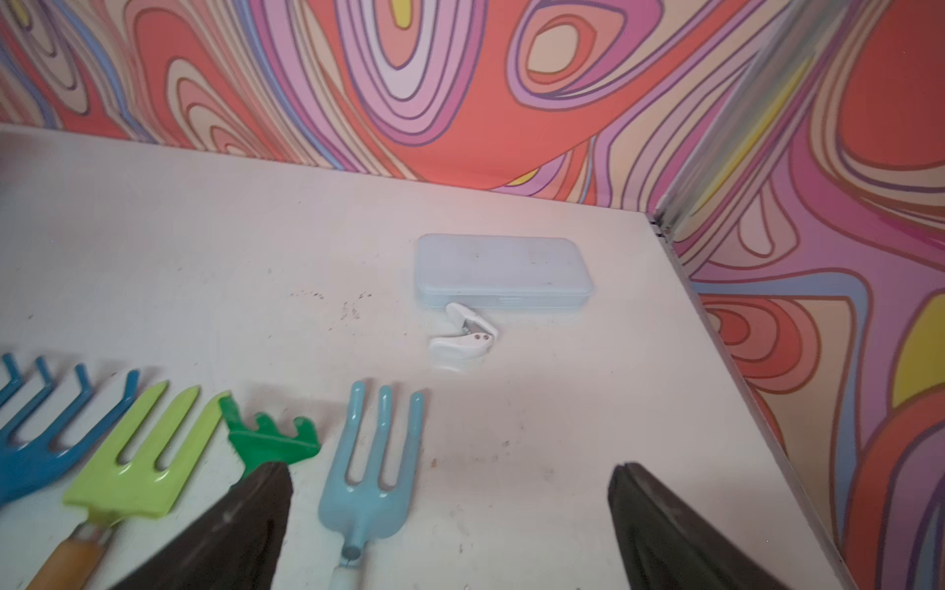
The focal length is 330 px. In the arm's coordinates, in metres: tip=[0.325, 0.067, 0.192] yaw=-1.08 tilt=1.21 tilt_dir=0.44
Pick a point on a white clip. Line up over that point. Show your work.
White clip: at (461, 340)
Spot straight below the gripper: (424, 564)
Gap right in the image: about 0.021 m
Gap up in the image: about 0.160 m
Image right, in the arm's axes = (cos(yaw), sin(yaw)) = (cos(-1.08), sin(-1.08)) = (0.471, -0.882)
Image up, in the arm's axes = (-sin(yaw), cos(yaw)) = (0.882, 0.471)
Move = gap right * image right + gap up * image up = 0.021 * (0.471, -0.882) + 0.160 * (0.882, 0.471) = (0.151, 0.057) m
New position = tip + move = (0.325, 0.067) + (0.151, 0.057) = (0.476, 0.124) m
Length of the move = sqrt(0.151^2 + 0.057^2) = 0.161 m
Lined up already (within 0.02 m)? 0.161 >= 0.02, so no
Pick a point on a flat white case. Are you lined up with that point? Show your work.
Flat white case: at (503, 270)
Spot straight below the gripper: (424, 564)
Gap right in the image: about 0.068 m
Gap up in the image: about 0.250 m
Image right, in the arm's axes = (cos(yaw), sin(yaw)) = (cos(-1.08), sin(-1.08)) = (0.471, -0.882)
Image up, in the arm's axes = (-sin(yaw), cos(yaw)) = (0.882, 0.471)
Move = gap right * image right + gap up * image up = 0.068 * (0.471, -0.882) + 0.250 * (0.882, 0.471) = (0.253, 0.058) m
New position = tip + move = (0.325, 0.067) + (0.253, 0.058) = (0.578, 0.125) m
Length of the move = sqrt(0.253^2 + 0.058^2) = 0.260 m
Lined up (within 0.02 m)? 0.260 >= 0.02, so no
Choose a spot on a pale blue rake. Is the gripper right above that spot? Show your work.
Pale blue rake: at (371, 474)
Spot straight below the gripper: (424, 564)
Gap right in the image: about -0.045 m
Gap up in the image: about 0.050 m
Image right, in the arm's axes = (cos(yaw), sin(yaw)) = (cos(-1.08), sin(-1.08)) = (0.471, -0.882)
Image up, in the arm's axes = (-sin(yaw), cos(yaw)) = (0.882, 0.471)
Move = gap right * image right + gap up * image up = -0.045 * (0.471, -0.882) + 0.050 * (0.882, 0.471) = (0.023, 0.063) m
New position = tip + move = (0.325, 0.067) + (0.023, 0.063) = (0.348, 0.130) m
Length of the move = sqrt(0.023^2 + 0.063^2) = 0.067 m
Lined up (within 0.02 m)? 0.067 >= 0.02, so no
